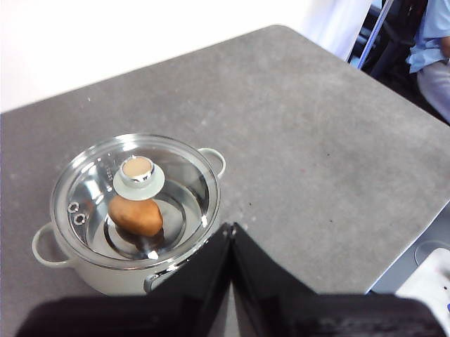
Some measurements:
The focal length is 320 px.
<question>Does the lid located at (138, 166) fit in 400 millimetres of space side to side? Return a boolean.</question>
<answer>True</answer>
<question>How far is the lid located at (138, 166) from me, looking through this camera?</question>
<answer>It's 432 millimetres away.</answer>
